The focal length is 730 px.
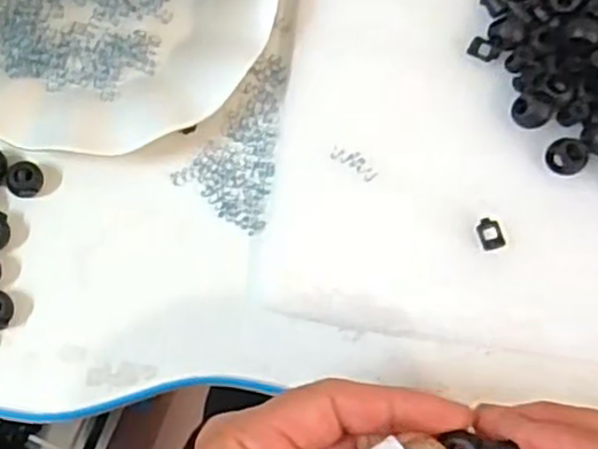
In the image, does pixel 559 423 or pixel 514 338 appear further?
pixel 514 338

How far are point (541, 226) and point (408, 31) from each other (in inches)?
4.64

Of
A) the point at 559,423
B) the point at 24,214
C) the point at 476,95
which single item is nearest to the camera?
the point at 559,423

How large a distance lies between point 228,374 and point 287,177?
0.100 meters

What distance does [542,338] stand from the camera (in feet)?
1.235

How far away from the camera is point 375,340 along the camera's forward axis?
362 mm

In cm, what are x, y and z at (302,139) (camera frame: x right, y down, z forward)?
(0.0, -4.2, 37.4)

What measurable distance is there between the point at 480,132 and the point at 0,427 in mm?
725

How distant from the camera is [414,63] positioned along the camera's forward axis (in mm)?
396

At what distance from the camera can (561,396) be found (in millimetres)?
376

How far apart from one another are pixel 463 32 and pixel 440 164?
77 mm

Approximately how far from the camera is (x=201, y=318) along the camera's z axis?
0.348 m

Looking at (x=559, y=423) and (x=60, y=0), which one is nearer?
(x=559, y=423)

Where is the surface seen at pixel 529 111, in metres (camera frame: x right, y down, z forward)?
(0.108, -0.055, 0.388)

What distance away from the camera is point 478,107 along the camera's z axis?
0.396m

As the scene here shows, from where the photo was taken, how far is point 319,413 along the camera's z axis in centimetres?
27.0

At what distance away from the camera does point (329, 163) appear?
1.216 ft

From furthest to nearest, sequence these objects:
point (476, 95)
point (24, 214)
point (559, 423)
point (476, 95)
point (24, 214)
point (559, 423)

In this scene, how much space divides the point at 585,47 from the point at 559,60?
0.043ft

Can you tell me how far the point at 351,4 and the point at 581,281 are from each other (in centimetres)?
17.7

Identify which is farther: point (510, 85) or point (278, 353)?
point (510, 85)

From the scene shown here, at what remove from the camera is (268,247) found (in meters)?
0.362

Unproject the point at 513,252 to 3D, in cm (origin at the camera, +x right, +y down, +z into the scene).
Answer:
(9.7, 1.3, 37.6)
